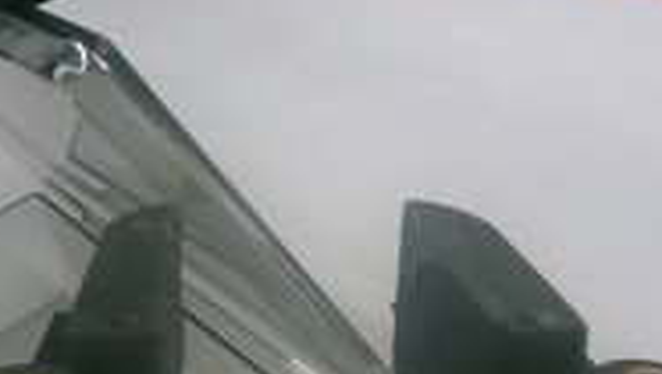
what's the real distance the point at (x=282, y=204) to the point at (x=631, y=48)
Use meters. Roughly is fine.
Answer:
Approx. 0.19 meters
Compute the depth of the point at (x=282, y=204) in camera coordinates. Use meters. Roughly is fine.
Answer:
Approx. 0.31 meters
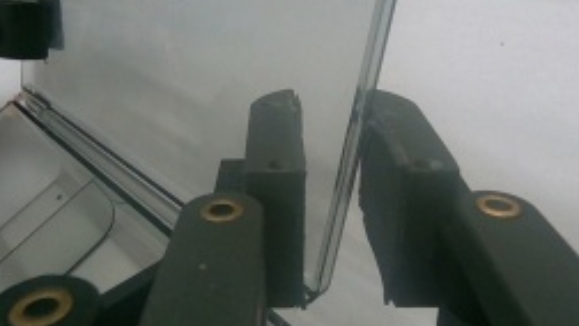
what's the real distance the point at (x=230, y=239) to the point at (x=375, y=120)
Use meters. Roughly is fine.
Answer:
Approx. 0.04 meters
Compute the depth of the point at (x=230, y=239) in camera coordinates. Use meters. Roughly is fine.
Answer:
Approx. 0.07 meters
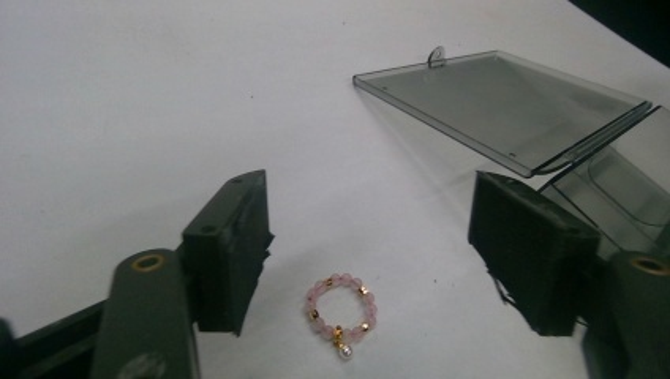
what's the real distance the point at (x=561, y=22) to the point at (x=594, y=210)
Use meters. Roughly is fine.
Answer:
Approx. 0.37 meters
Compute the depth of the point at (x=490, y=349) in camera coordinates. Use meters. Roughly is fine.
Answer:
Approx. 0.14 meters
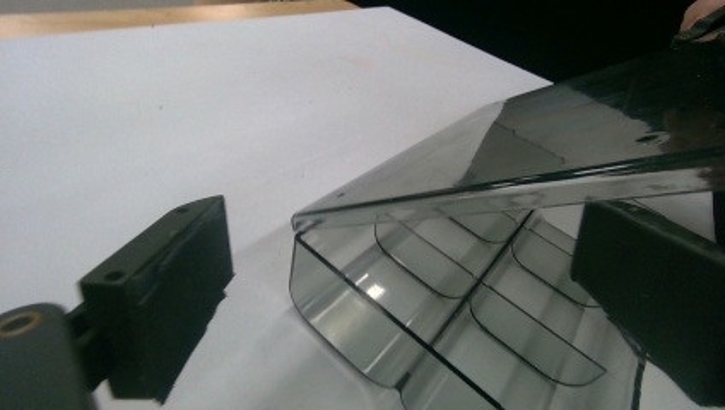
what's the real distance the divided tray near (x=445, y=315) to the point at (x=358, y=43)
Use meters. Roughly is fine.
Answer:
Approx. 0.38 meters
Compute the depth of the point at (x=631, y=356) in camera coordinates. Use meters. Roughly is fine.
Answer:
Approx. 0.19 meters
